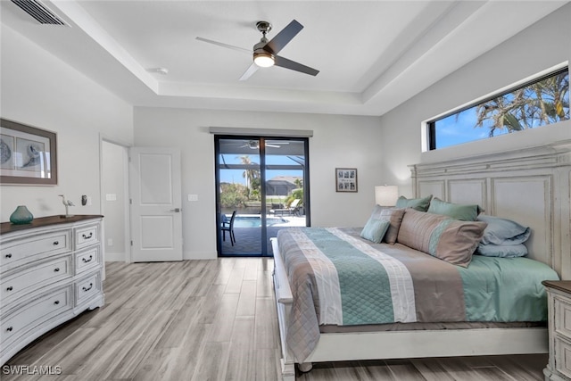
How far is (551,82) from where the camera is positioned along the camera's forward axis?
2068 mm

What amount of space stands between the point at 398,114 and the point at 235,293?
152 inches

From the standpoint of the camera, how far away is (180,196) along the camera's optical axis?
4297mm

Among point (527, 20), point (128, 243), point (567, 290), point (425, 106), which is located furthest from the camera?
point (128, 243)

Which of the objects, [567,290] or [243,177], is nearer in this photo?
[567,290]

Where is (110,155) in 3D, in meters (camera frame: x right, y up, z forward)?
(-3.17, 0.63, 4.43)

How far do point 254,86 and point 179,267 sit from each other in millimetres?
3152

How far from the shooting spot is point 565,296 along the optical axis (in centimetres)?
148

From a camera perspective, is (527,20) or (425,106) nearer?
(527,20)

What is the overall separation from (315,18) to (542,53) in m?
1.96

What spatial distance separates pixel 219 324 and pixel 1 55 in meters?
3.04

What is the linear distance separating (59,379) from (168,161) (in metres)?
3.18

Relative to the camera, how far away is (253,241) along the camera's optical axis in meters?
5.24

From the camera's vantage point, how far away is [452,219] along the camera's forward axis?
7.13 ft

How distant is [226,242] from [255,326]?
112 inches

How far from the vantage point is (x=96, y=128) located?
3342 mm

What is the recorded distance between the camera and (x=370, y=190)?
4.82 meters

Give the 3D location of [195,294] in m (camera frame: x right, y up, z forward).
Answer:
(-1.08, -1.25, 2.94)

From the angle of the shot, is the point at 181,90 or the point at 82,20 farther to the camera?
the point at 181,90

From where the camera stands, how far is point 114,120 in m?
3.76

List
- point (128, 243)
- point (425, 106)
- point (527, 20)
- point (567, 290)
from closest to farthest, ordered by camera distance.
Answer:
1. point (567, 290)
2. point (527, 20)
3. point (425, 106)
4. point (128, 243)

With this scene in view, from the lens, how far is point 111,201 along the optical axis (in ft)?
14.4

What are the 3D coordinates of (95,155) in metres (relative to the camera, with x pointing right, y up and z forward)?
(-2.54, 0.47, 3.29)
